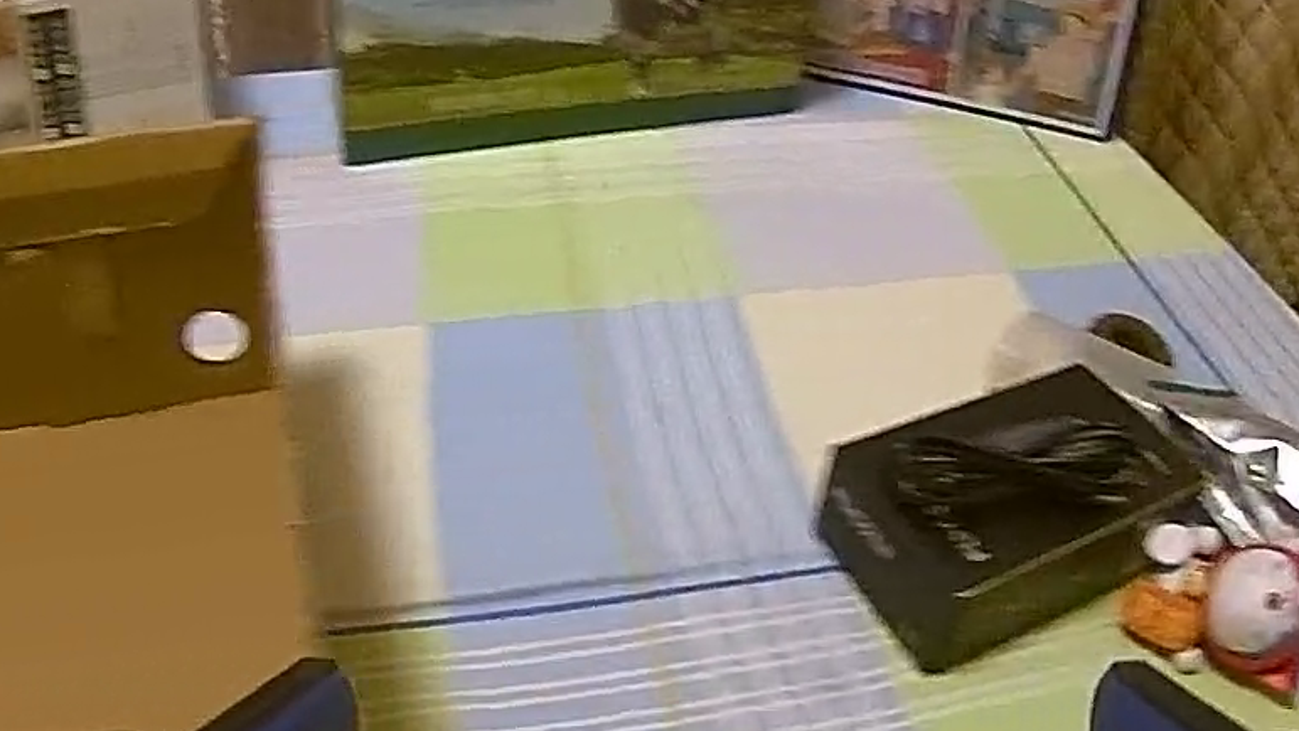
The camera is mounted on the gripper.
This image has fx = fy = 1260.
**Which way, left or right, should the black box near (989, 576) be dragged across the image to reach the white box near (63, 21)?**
left

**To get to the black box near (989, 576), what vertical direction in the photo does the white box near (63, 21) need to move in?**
down

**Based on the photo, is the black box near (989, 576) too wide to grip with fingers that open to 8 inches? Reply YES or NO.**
NO

